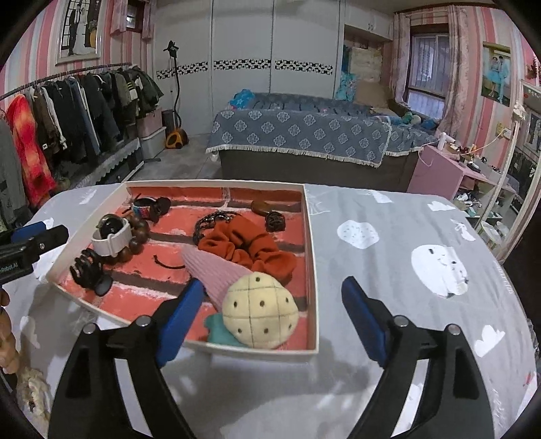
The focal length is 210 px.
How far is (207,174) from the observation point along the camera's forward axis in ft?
6.75

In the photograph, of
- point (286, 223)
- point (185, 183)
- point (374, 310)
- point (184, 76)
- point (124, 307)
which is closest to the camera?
point (374, 310)

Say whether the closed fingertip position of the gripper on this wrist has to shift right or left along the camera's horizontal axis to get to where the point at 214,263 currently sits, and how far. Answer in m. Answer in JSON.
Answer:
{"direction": "left", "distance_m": 0.053}

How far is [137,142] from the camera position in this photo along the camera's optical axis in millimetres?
2003

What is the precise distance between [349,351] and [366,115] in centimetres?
310.2

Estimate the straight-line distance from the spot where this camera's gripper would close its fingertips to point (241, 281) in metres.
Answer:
0.04

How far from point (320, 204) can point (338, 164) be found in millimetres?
1310

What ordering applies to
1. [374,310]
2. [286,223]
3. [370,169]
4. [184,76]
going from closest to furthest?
1. [374,310]
2. [286,223]
3. [370,169]
4. [184,76]

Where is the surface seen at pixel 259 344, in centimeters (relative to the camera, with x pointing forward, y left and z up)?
(13.8, 0.8, -9.3)

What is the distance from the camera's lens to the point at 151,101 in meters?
1.83

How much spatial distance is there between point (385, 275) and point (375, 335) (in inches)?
7.04

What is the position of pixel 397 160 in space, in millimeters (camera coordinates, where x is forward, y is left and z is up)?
(1457, -1059, 509)

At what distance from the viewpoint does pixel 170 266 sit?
0.722ft

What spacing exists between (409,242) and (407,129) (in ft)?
5.29

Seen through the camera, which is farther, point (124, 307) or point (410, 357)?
point (124, 307)

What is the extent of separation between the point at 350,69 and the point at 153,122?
315.4 cm

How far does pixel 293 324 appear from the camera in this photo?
149 mm

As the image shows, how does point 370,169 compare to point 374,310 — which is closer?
point 374,310

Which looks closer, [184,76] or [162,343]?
[162,343]

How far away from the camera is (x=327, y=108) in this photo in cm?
252.3

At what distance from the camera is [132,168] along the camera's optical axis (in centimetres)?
199.1

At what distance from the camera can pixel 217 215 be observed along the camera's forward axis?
27.4 centimetres

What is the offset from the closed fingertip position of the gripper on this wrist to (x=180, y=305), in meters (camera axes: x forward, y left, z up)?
(-0.047, 0.042, -0.001)

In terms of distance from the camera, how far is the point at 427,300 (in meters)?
0.18

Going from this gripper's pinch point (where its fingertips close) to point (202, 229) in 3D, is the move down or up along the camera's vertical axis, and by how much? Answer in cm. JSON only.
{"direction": "up", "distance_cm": 2.6}

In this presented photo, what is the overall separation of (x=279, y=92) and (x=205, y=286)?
3.38 meters

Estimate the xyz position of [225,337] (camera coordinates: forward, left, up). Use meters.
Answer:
(0.143, 0.036, -0.091)
